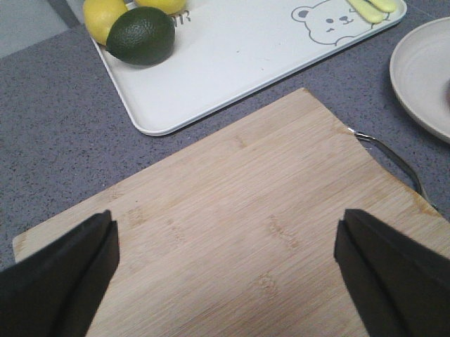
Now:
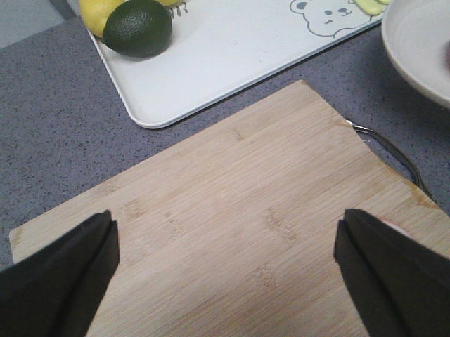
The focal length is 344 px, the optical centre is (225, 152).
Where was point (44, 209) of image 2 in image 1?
[47, 216]
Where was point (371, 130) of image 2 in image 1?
[373, 138]
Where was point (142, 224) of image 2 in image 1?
[144, 231]
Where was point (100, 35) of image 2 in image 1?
[103, 43]
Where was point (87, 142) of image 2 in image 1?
[90, 149]
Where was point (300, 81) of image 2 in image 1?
[302, 89]
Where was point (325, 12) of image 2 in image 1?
[326, 20]
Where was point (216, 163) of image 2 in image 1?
[218, 170]
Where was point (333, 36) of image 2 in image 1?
[335, 44]
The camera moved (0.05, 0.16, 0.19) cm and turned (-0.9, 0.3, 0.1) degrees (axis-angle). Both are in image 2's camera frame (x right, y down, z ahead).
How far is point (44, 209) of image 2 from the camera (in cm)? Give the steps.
Same point in image 1: (47, 216)
Lens distortion: small
With the camera's turn undone = (47, 216) rotated by (0.9, -0.3, -0.1) degrees = (45, 211)
Shift in y = 211 - 209 = 2 px, too small to triangulate
Depth ≈ 34.6 cm
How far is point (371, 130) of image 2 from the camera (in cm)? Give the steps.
Same point in image 1: (373, 138)
Lens distortion: small
With the camera's turn undone = (373, 138) rotated by (0.9, -0.3, -0.1) degrees = (371, 132)
Shift in y = 132 - 130 = 2 px, too small to triangulate
Depth ≈ 34.2 cm
